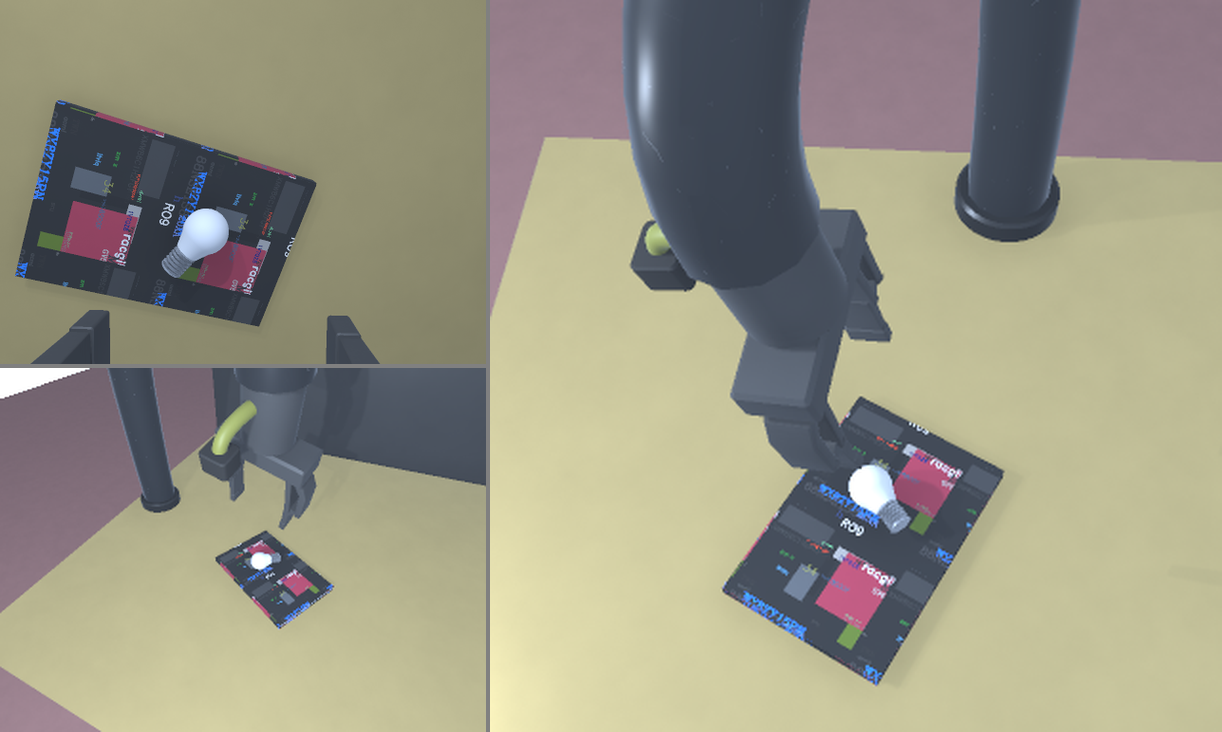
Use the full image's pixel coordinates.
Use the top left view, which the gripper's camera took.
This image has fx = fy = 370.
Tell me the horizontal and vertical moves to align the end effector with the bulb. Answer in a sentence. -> Go 23 millimetres left and 15 millimetres up.
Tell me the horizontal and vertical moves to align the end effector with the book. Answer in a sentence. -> Go 64 millimetres left and 33 millimetres up.
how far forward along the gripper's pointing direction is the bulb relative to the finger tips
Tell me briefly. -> Around 107 millimetres to go.
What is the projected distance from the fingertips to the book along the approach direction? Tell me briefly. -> Roughly 126 millimetres.
